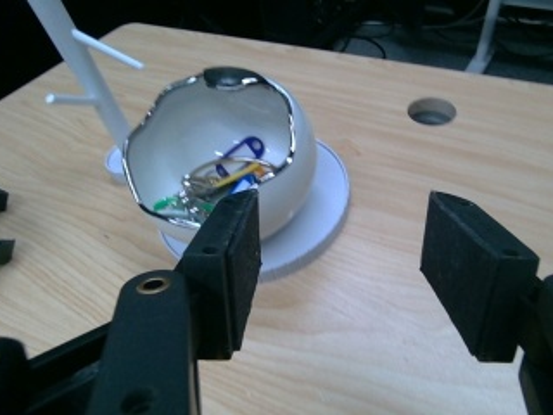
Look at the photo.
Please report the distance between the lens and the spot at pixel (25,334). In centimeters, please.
30cm

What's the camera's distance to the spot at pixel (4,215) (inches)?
15in

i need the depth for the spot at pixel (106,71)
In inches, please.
22in

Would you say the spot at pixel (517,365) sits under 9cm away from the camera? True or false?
False

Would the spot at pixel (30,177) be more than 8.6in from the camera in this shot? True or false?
True

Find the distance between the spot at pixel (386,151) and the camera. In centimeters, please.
35cm

